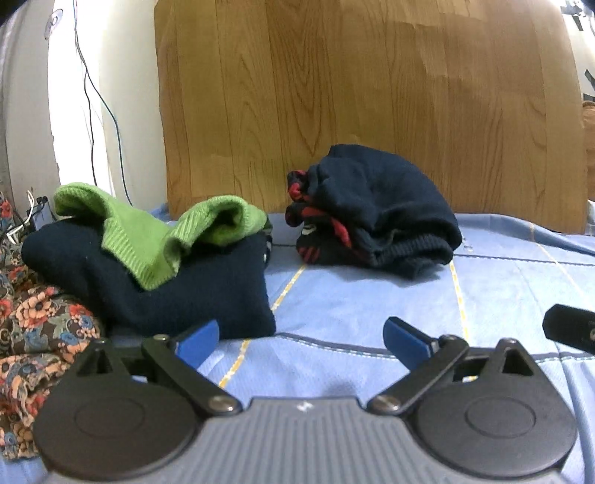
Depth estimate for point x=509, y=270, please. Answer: approx. 9.2 inches
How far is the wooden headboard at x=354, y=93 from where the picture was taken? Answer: approx. 13.7 inches
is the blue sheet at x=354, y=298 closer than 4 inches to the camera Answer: no
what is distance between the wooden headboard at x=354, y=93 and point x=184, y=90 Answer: approx. 11.8 inches
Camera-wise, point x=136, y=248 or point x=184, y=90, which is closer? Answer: point x=136, y=248
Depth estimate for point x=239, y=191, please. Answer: approx. 17.6 inches
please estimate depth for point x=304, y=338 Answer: approx. 7.5 inches
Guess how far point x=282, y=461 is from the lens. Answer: approx. 1.7 inches
